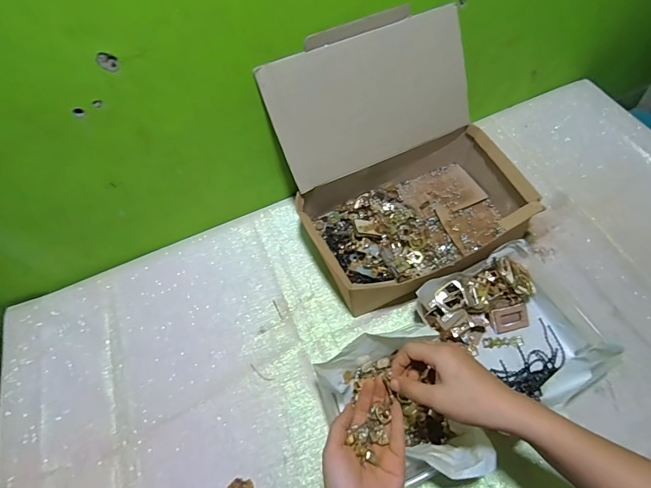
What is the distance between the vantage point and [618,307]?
547 mm

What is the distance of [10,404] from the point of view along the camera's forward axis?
23.80 inches

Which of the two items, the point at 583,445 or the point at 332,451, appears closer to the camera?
the point at 583,445

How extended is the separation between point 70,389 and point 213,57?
1.686 feet

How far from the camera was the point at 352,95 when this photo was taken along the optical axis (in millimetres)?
570

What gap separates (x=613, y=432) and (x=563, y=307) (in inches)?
6.45

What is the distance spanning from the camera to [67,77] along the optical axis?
0.45 metres

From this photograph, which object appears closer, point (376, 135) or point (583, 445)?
point (583, 445)

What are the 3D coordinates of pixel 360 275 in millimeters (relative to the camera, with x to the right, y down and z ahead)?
(54, 44, 574)

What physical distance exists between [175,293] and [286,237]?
0.662 feet

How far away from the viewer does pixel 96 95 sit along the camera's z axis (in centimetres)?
47.1

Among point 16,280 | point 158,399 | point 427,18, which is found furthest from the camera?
point 16,280

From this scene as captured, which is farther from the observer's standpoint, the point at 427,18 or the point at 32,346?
the point at 32,346

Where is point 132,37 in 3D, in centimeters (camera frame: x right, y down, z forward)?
(-20.9, -22.8, 43.0)

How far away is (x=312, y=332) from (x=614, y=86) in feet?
3.20

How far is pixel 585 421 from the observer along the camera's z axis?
49.4 centimetres

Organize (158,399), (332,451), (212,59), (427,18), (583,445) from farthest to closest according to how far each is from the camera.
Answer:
(158,399) → (427,18) → (212,59) → (332,451) → (583,445)

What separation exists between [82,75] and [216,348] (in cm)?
40.4

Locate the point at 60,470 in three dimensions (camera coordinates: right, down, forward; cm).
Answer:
(-34.5, 29.6, 56.6)

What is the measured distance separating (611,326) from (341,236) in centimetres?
42.6

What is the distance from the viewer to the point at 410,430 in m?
0.49

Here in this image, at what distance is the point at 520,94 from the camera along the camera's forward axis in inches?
29.33

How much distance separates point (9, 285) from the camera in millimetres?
663
